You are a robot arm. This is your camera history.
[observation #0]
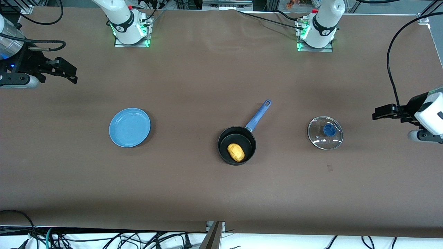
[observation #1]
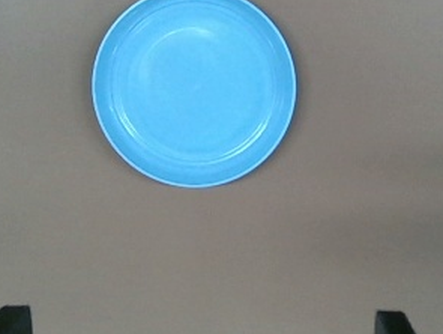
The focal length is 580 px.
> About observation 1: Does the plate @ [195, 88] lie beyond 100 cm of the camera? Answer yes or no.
No
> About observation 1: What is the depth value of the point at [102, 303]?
I'd estimate 64.2 cm.
